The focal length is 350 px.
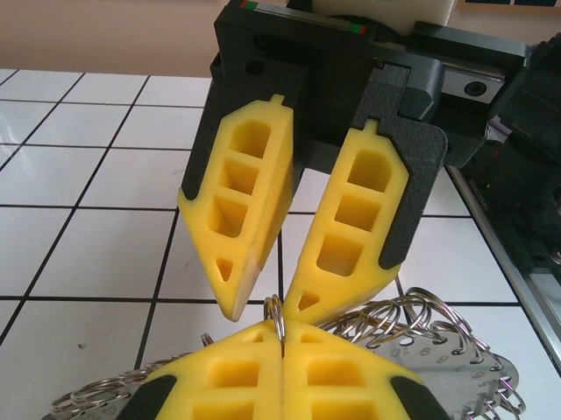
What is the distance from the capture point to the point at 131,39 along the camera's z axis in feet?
1.828

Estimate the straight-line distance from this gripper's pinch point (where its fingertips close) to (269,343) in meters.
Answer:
0.017

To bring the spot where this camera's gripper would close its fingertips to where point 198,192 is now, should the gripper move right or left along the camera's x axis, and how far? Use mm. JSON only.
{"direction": "left", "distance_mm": 25}

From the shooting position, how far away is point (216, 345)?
0.077m

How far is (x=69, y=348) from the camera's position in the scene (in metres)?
0.243

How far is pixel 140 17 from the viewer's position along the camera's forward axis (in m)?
0.536

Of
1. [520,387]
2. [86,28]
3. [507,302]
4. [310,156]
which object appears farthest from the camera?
[86,28]

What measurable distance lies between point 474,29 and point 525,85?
338 mm

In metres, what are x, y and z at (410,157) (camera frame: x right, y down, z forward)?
(0.035, -0.015, 0.092)

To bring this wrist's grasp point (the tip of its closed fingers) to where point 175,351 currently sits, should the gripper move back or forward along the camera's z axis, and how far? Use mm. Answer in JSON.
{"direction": "forward", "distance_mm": 152}

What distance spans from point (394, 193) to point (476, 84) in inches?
1.94

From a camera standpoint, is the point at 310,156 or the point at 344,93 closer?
the point at 344,93

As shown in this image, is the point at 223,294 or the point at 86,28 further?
the point at 86,28

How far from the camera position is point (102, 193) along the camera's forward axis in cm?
35.3

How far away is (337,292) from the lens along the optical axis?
9.3 centimetres

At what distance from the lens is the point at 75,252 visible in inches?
11.83

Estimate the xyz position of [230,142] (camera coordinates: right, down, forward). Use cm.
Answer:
(-1.4, -2.1, 10.2)

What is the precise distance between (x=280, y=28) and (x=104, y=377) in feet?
0.789

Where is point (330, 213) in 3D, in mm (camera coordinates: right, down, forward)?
(14, 0, 94)

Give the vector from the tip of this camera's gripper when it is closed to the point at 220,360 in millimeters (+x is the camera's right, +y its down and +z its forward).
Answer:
(-14, -3, -22)

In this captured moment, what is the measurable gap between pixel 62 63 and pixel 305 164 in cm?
61.5

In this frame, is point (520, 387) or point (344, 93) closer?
point (344, 93)

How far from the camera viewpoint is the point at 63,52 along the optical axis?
569 millimetres

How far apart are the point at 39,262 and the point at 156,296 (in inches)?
4.33

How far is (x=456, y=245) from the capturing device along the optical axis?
32.8 centimetres

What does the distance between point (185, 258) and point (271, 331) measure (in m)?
0.234

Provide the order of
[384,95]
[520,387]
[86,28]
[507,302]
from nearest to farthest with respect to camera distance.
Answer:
[384,95], [520,387], [507,302], [86,28]
